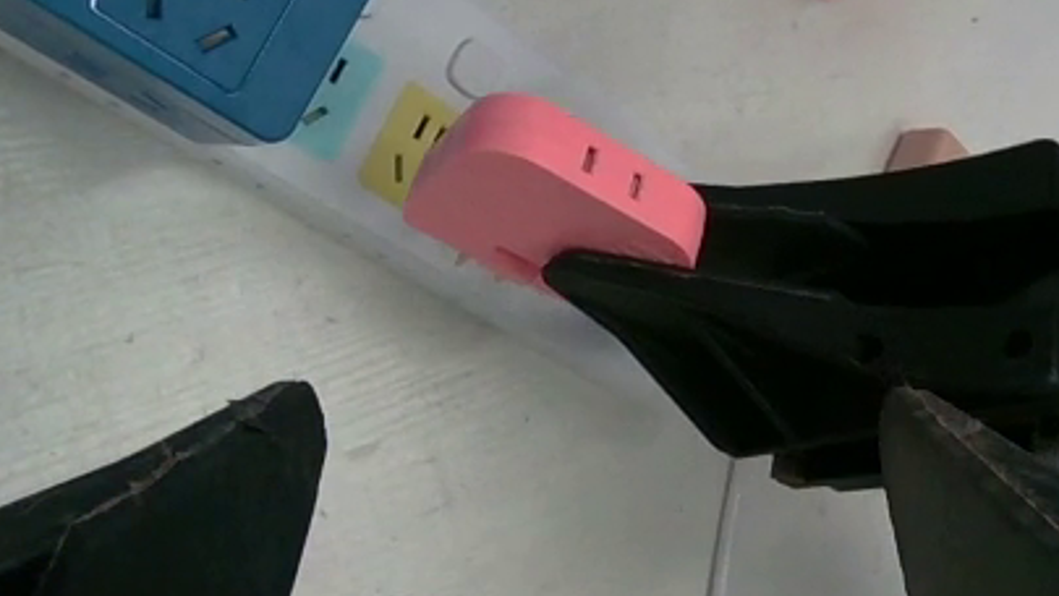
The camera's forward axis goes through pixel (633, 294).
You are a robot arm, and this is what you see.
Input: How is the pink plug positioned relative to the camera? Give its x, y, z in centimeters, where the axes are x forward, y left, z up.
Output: 22.9, 2.4, 2.5
